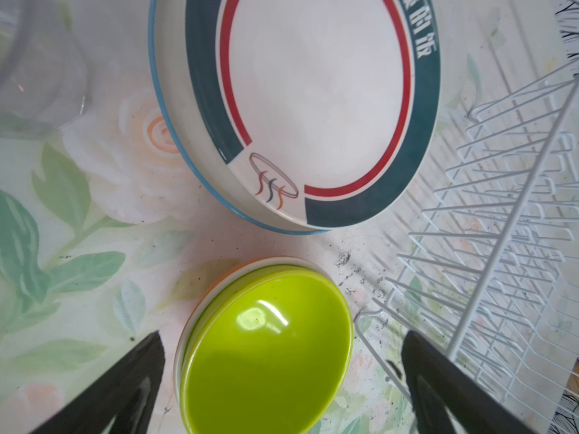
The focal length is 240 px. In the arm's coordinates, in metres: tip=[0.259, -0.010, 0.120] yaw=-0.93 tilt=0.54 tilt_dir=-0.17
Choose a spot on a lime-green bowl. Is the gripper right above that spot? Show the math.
Lime-green bowl: pixel (267, 353)
Where the gripper would land: (225, 263)
Error right in the picture ≈ 0.024 m
Error up in the picture ≈ -0.060 m
Picture right, in the arm's axes = (cos(yaw), sin(yaw)) = (cos(-0.93), sin(-0.93)) = (0.598, -0.802)
Picture up, in the arm's axes = (-sin(yaw), cos(yaw)) = (0.802, 0.598)
Move = error right · picture right + error up · picture up = 0.024 · (0.598, -0.802) + (-0.060) · (0.802, 0.598) = (-0.034, -0.055) m
Target = tip + move = (0.259, -0.010) + (-0.034, -0.055) = (0.225, -0.065) m
Length of the move = √((-0.034)² + (-0.055)²) = 0.065 m
Lined up (within 0.02 m)? 0.065 ≥ 0.02, so no
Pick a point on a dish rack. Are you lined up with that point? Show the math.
Dish rack: pixel (508, 261)
Where the gripper would land: (225, 263)
Error right in the picture ≈ 0.425 m
Error up in the picture ≈ -0.052 m
Picture right, in the arm's axes = (cos(yaw), sin(yaw)) = (cos(-0.93), sin(-0.93)) = (0.598, -0.802)
Picture up, in the arm's axes = (-sin(yaw), cos(yaw)) = (0.802, 0.598)
Move = error right · picture right + error up · picture up = 0.425 · (0.598, -0.802) + (-0.052) · (0.802, 0.598) = (0.212, -0.372) m
Target = tip + move = (0.259, -0.010) + (0.212, -0.372) = (0.471, -0.382) m
Length of the move = √(0.212² + (-0.372)²) = 0.428 m
Lined up (within 0.02 m)? 0.428 ≥ 0.02, so no
